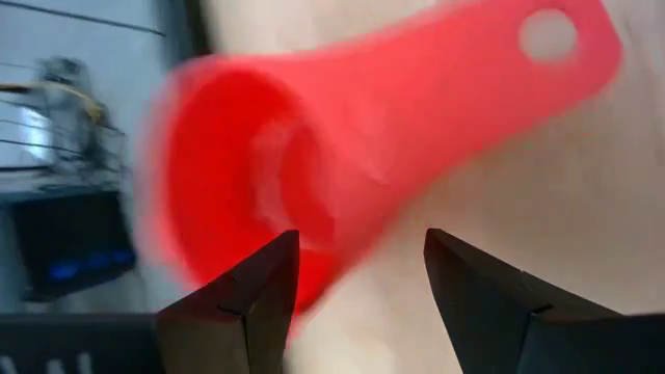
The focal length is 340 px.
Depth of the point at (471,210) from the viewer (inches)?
~4.4 inches.
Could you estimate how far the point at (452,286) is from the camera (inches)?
~3.5 inches.
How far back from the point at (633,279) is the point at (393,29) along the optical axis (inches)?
~1.1 inches.
